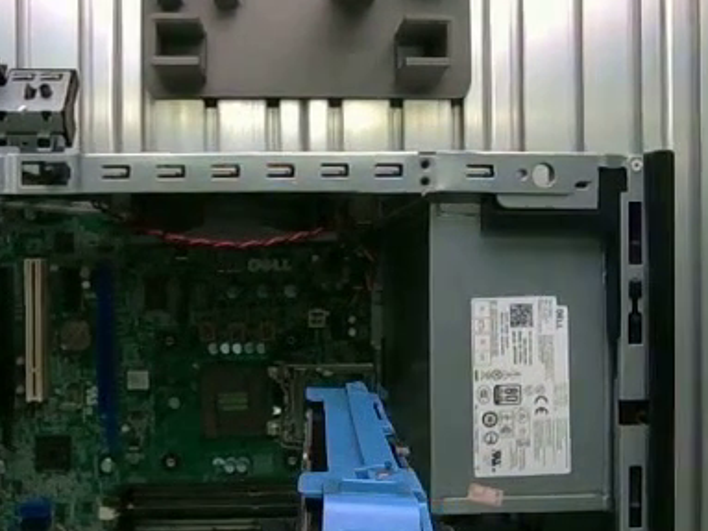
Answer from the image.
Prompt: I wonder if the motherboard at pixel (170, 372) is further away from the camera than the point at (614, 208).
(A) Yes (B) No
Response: A

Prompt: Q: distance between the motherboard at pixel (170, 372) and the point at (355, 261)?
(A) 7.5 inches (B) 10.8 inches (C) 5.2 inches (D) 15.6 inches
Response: C

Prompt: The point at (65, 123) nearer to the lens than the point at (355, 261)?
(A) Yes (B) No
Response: A

